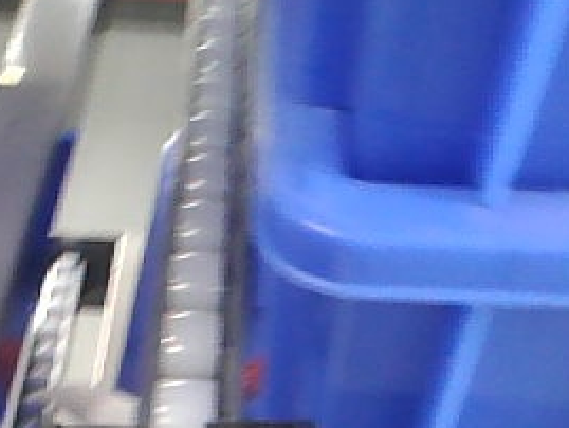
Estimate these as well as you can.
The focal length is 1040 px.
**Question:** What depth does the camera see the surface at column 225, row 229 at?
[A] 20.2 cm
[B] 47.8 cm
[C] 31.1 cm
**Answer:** [B]

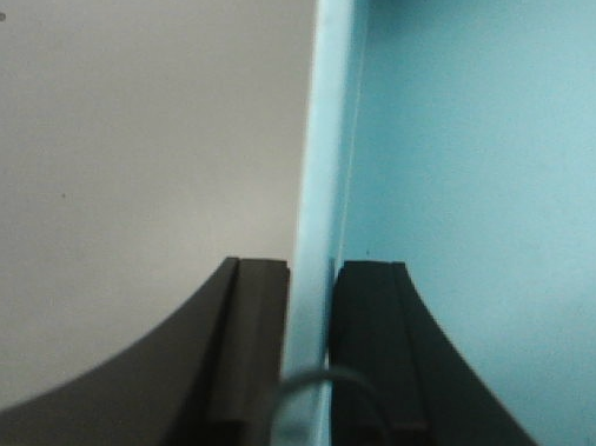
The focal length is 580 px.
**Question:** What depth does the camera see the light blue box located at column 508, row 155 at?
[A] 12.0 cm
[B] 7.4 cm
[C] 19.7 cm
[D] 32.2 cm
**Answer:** [C]

